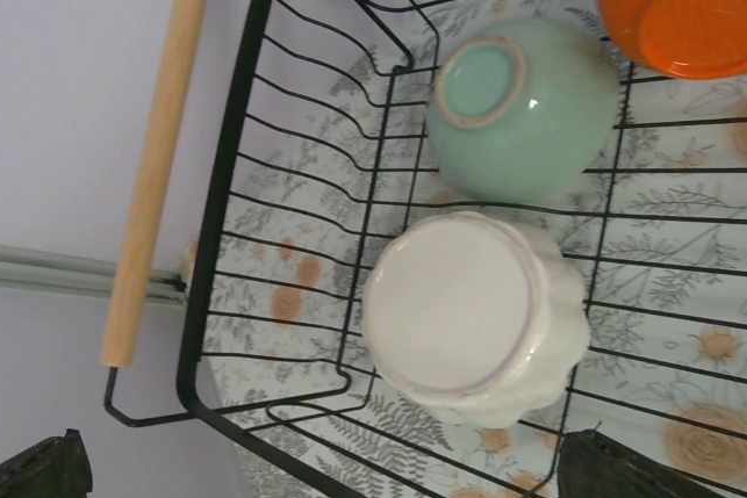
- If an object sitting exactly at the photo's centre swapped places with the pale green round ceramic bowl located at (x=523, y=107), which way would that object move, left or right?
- Right.
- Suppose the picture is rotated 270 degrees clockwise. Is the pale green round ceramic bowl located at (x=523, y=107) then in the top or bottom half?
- Top.
